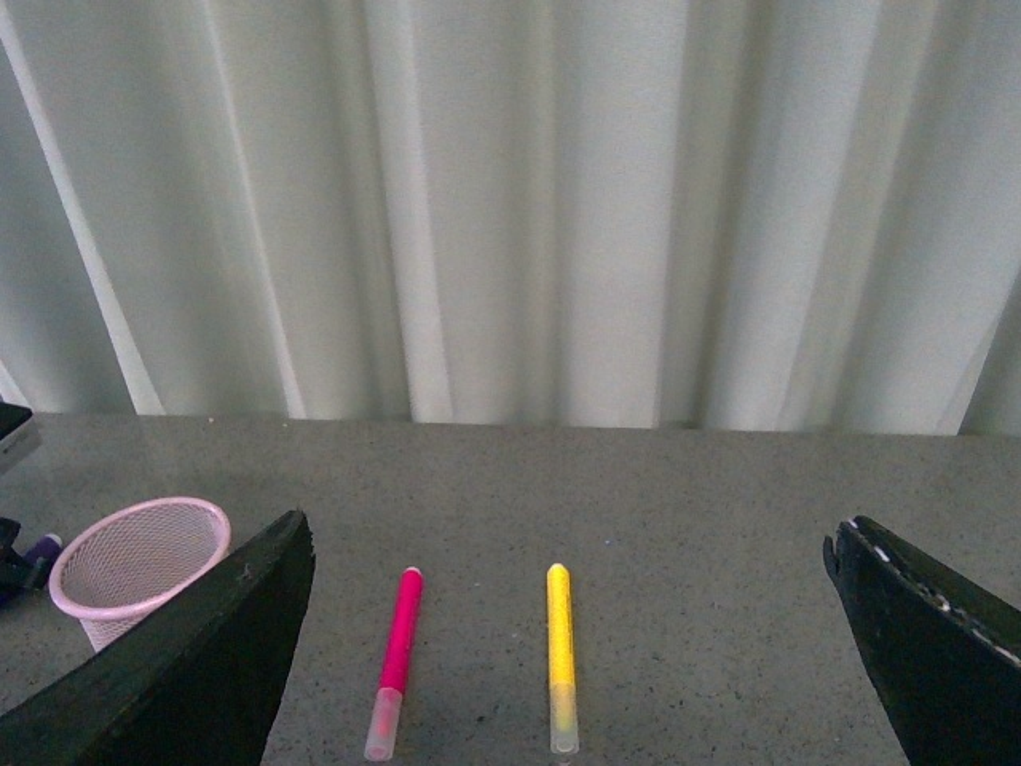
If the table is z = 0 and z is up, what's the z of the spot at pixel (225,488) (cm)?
0.0 cm
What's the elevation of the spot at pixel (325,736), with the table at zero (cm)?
0.0 cm
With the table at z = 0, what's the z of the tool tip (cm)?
27.9 cm
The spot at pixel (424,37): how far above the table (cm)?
34.7 cm
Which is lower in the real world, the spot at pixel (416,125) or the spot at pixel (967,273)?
the spot at pixel (967,273)
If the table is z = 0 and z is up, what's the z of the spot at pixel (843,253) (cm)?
17.5 cm
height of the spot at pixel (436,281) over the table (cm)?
15.7 cm
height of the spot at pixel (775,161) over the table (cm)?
25.4 cm
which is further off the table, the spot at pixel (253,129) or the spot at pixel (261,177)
the spot at pixel (253,129)
